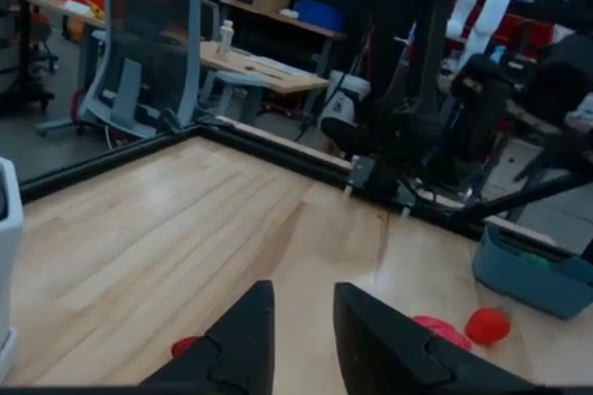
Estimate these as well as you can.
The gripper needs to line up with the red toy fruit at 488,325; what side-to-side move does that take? right by 232 millimetres
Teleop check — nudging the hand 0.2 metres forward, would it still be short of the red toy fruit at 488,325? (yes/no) yes
